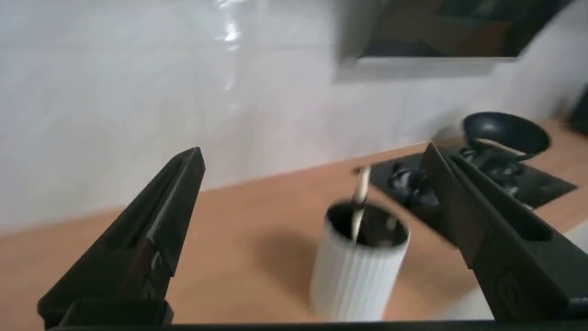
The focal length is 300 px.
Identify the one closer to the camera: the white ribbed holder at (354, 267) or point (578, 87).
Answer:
white ribbed holder at (354, 267)
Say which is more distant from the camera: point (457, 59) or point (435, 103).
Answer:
point (435, 103)
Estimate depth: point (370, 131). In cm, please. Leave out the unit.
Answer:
117.2
